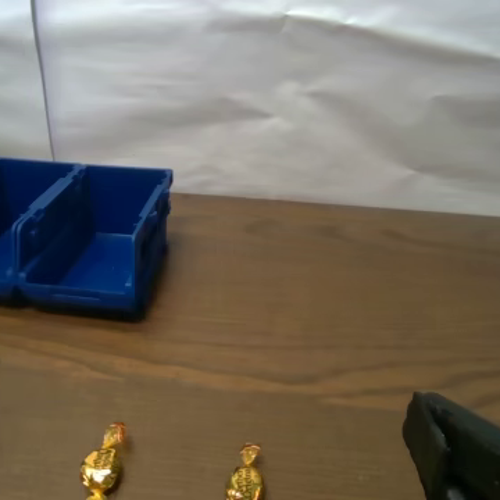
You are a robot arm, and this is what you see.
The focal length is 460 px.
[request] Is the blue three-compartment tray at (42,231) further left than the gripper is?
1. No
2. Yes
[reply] 2. Yes
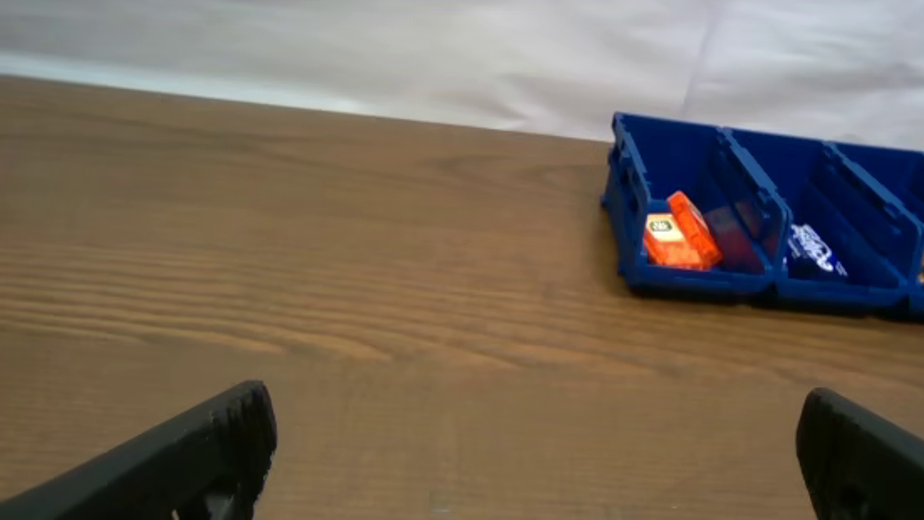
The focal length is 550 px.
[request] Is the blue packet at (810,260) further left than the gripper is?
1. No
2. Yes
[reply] 1. No
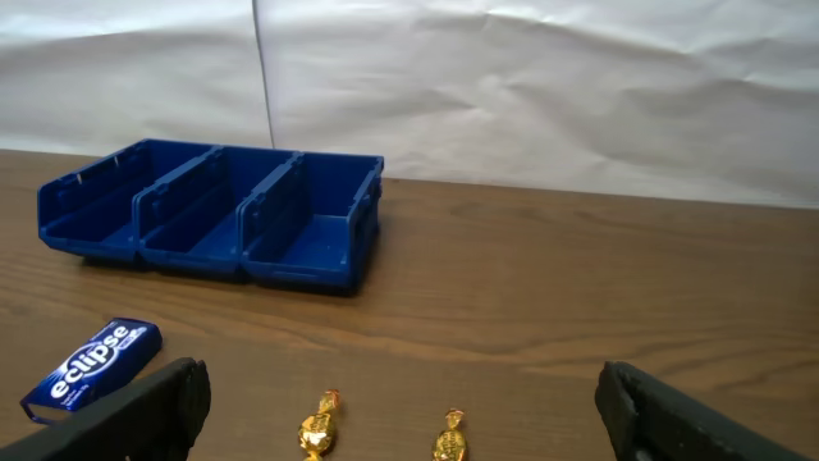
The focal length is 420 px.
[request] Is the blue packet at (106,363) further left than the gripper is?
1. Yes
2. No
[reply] 1. Yes
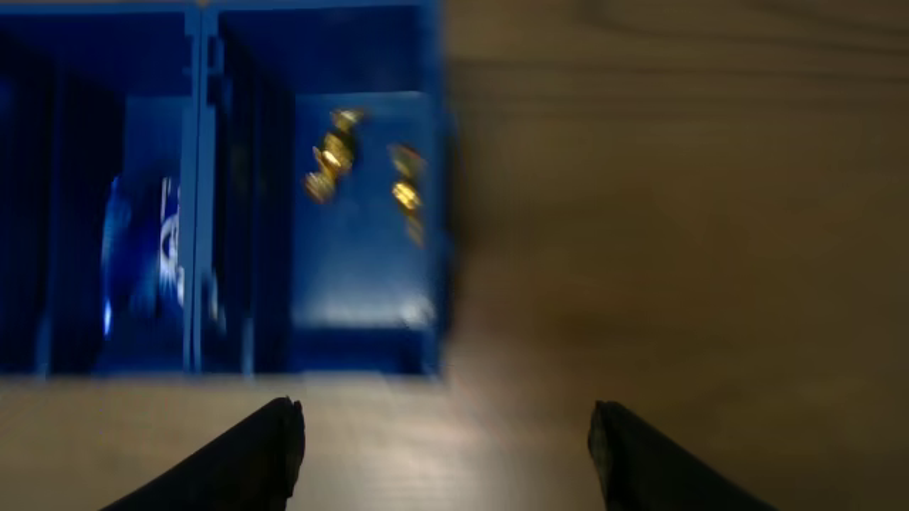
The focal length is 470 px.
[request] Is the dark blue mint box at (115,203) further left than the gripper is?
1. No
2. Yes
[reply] 2. Yes
